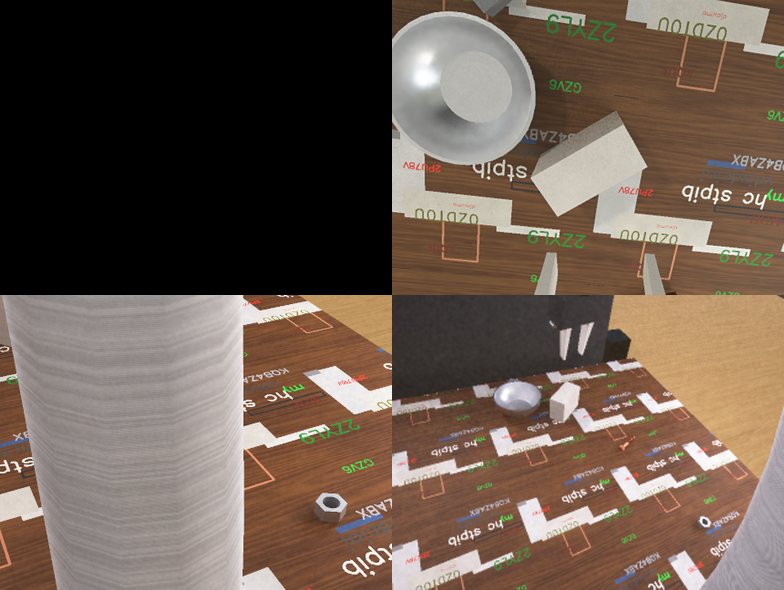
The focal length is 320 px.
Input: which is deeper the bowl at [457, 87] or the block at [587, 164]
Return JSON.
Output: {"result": "bowl"}
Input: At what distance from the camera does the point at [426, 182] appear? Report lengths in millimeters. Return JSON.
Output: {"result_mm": 298}
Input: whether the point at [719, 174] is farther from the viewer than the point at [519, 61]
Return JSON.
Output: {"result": true}
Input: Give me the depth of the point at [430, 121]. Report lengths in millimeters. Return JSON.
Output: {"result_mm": 264}
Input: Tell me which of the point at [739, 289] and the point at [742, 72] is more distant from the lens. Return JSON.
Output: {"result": "point at [739, 289]"}
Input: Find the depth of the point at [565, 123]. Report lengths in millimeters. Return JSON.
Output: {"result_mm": 283}
